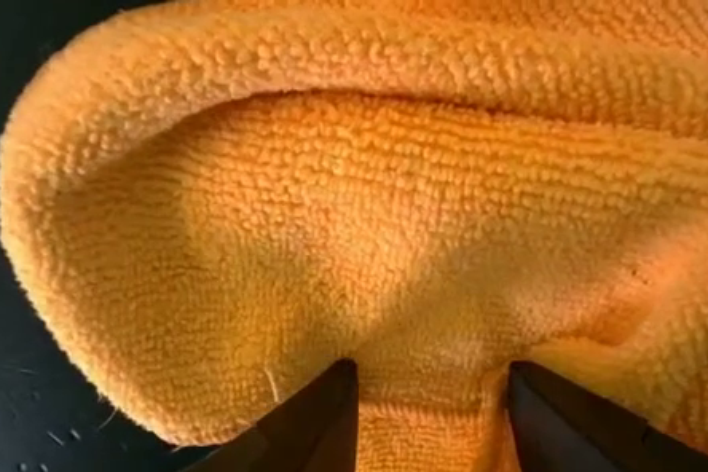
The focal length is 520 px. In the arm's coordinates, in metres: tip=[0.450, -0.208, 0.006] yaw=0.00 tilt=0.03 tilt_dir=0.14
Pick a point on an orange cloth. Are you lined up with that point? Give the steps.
Orange cloth: pixel (423, 303)
Spot straight below the gripper: (436, 382)
Error right in the image ~ -0.003 m
Error up in the image ~ 0.021 m
Image right, in the arm's axes = (cos(yaw), sin(yaw)) = (cos(0.00), sin(0.00)) = (1.000, 0.000)
Image up, in the arm's axes = (-sin(yaw), cos(yaw)) = (0.000, 1.000)
Move = error right * image right + error up * image up = -0.003 * (1.000, 0.000) + 0.021 * (0.000, 1.000) = (-0.003, 0.021) m
New position = tip + move = (0.450, -0.208) + (-0.003, 0.021) = (0.447, -0.187) m
Length of the move = sqrt((-0.003)**2 + 0.021**2) = 0.021 m
Lined up (within 0.02 m)? 0.021 >= 0.02, so no
